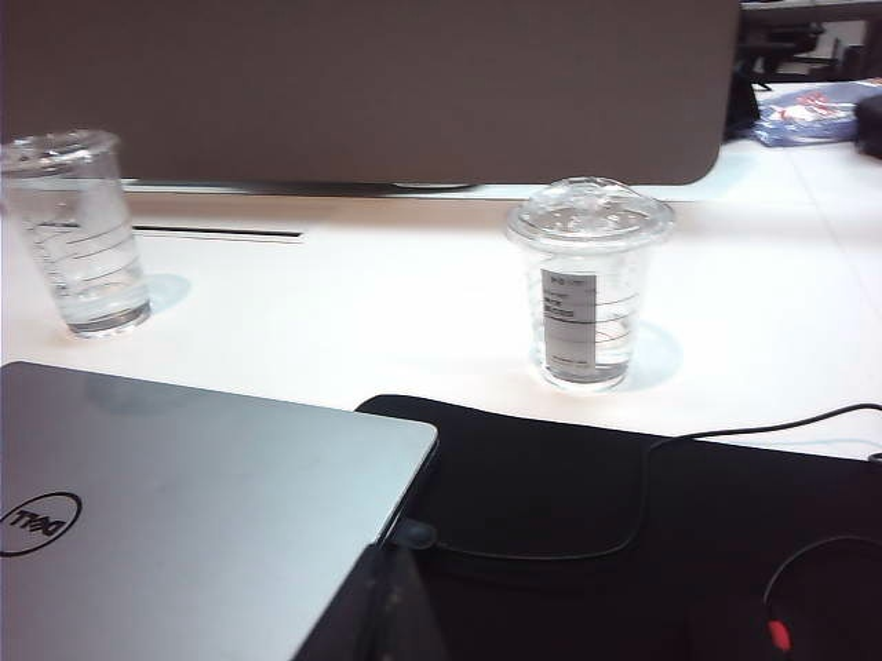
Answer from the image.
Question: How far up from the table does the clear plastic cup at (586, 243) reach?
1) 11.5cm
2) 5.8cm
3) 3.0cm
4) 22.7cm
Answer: 1

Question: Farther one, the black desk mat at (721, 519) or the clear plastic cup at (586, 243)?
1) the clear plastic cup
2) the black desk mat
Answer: 1

